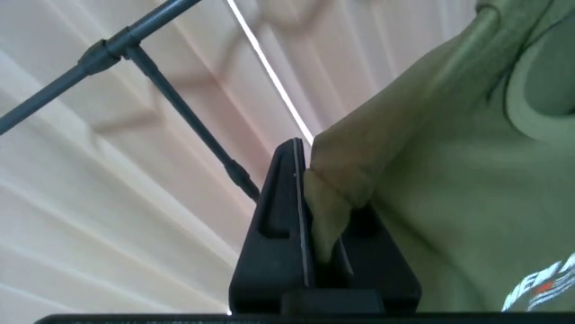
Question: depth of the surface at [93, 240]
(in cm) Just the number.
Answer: 81.3

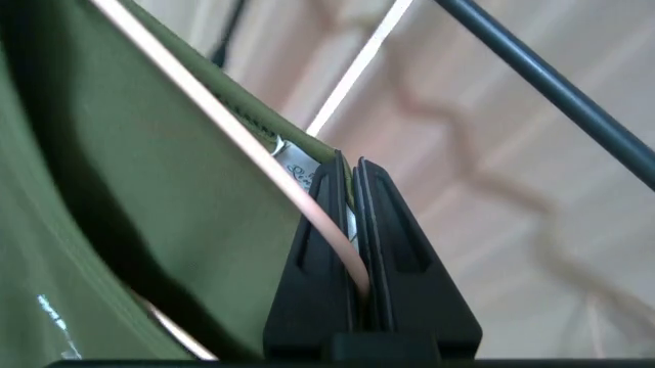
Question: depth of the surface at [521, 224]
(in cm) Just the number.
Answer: 55.0

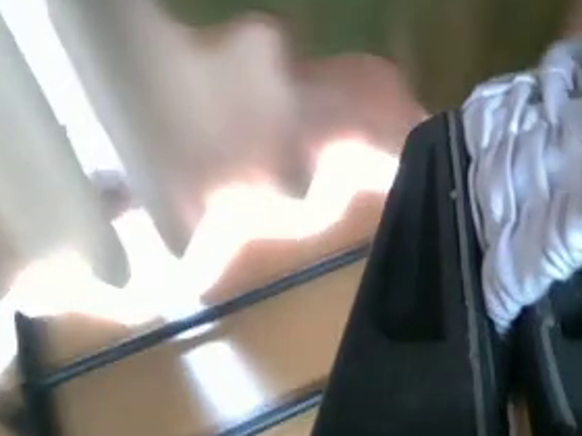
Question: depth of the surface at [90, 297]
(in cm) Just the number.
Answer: 93.1

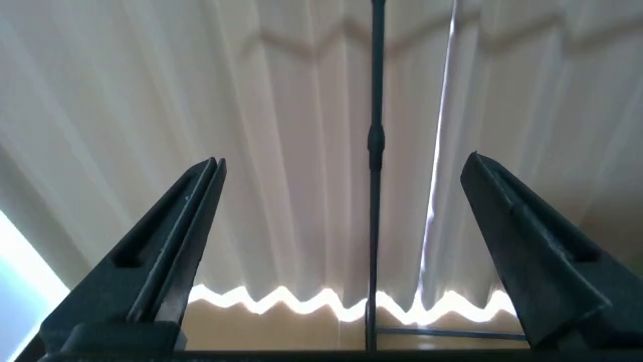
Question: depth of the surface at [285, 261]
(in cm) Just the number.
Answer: 112.3

